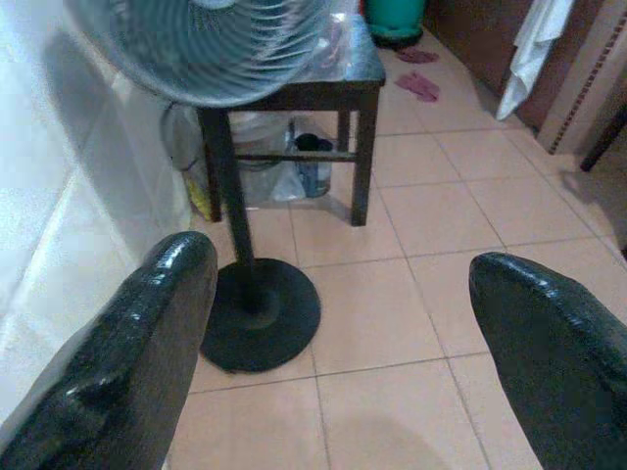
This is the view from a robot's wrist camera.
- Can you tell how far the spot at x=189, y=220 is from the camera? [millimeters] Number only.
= 1009
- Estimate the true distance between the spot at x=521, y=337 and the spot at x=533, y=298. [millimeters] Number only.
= 10
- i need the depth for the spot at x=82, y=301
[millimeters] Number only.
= 432
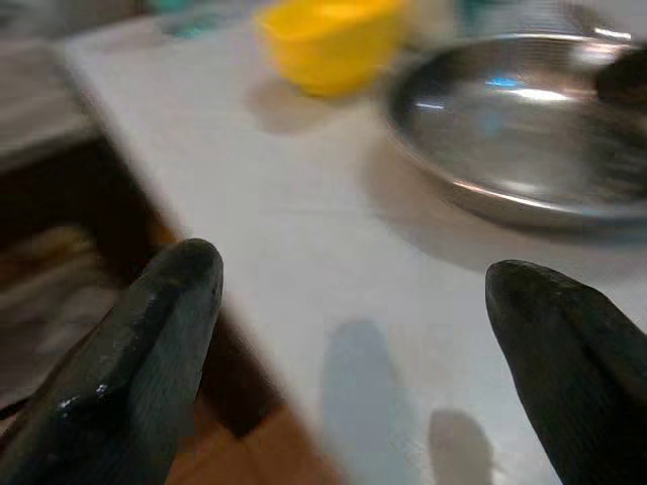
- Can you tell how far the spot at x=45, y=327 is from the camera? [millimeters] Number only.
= 829
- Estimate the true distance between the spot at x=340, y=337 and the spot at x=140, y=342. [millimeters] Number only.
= 112
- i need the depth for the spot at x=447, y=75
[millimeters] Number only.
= 260
